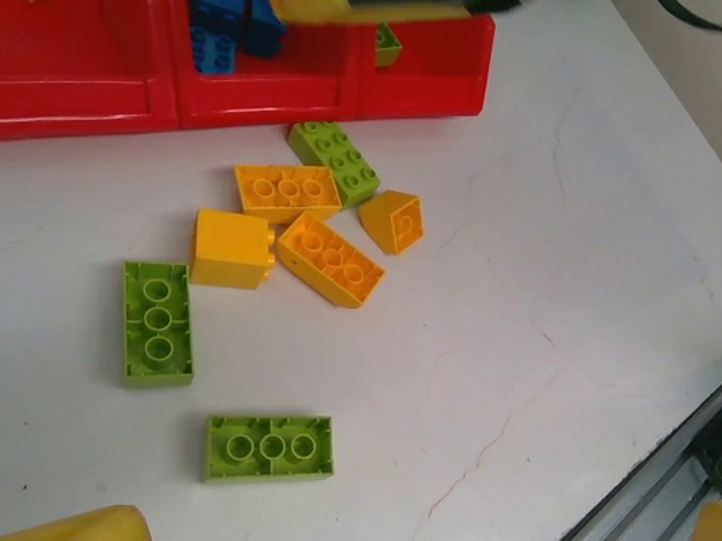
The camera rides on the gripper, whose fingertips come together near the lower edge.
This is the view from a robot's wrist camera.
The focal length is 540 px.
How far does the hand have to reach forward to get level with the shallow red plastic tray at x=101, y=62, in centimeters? 30.1 cm
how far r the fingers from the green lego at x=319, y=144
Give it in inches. 12.5 in
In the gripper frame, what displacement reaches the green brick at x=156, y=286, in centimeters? left: 13.6 cm, down: 2.9 cm, forward: 19.4 cm
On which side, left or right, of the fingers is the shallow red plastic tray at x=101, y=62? left
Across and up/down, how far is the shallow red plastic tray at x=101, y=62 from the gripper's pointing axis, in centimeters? left: 19.5 cm, up: 7.7 cm
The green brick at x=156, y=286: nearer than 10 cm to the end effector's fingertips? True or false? false
